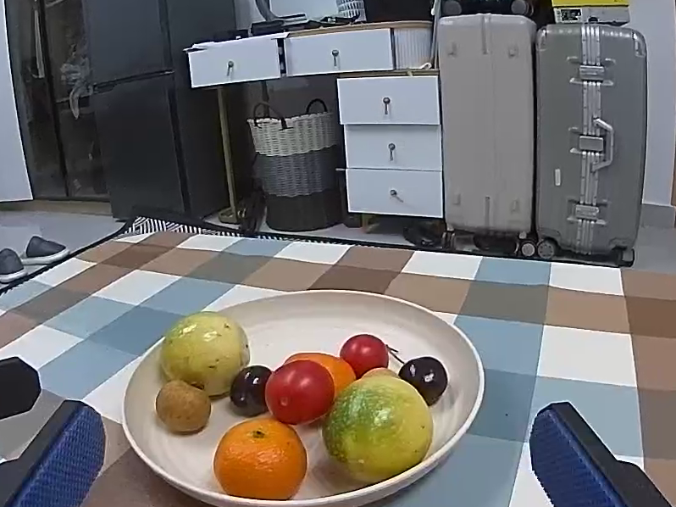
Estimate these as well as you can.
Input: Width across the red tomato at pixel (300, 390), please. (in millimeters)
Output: 34 mm
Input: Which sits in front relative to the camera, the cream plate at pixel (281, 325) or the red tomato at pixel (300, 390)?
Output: the red tomato
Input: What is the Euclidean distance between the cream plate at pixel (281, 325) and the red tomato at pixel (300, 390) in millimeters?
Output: 149 mm
